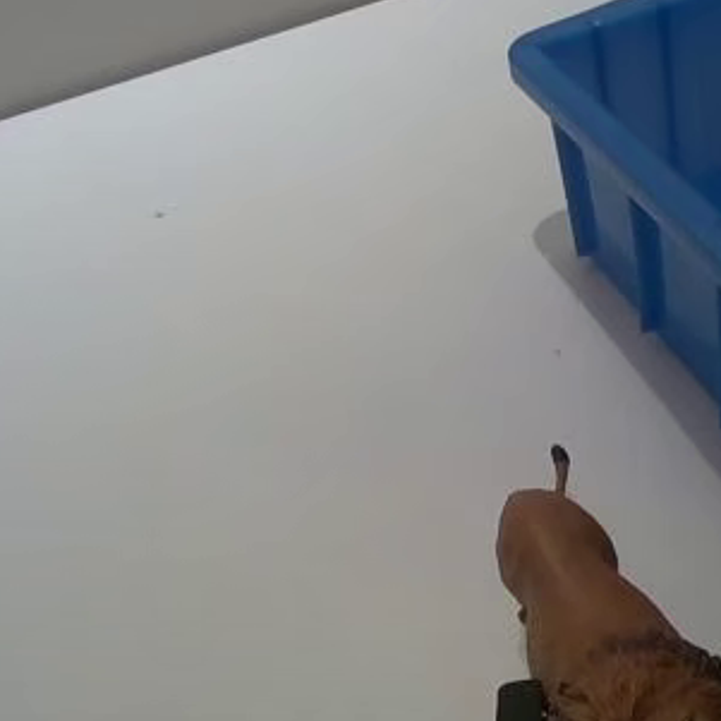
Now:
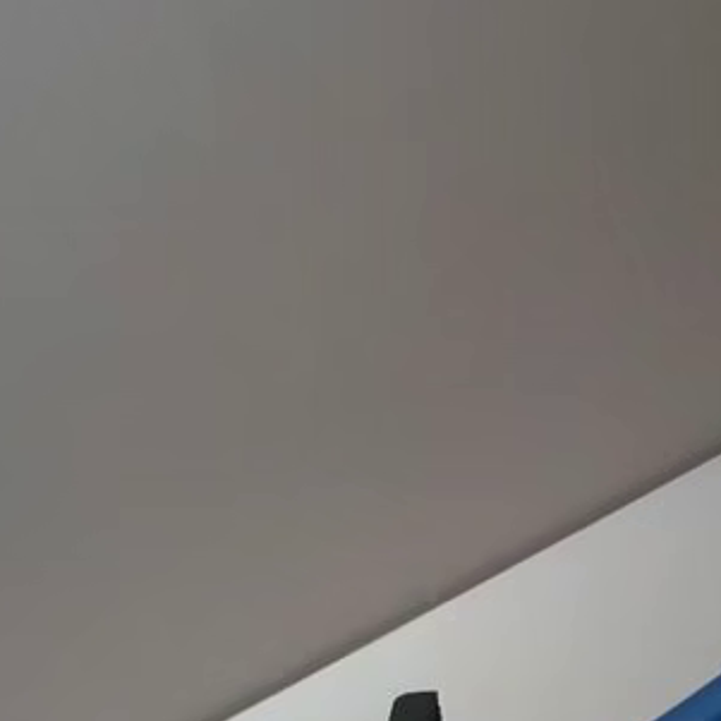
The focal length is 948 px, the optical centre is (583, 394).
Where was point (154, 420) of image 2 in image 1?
out of view
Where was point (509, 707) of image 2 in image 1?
hidden
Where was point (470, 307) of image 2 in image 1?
out of view
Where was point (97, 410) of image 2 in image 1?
out of view
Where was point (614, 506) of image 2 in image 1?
out of view
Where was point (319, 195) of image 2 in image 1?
out of view
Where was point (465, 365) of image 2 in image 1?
out of view
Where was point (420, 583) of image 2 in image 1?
out of view
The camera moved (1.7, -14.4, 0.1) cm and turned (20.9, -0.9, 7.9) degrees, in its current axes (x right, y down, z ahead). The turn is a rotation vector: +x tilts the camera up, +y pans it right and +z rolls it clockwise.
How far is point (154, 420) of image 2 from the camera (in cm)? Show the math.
Match in image 1: out of view, so can't triangulate
Estimated depth ≈ 46.3 cm
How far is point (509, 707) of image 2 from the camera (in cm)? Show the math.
Match in image 1: hidden, so can't triangulate
Estimated depth ≈ 45.4 cm
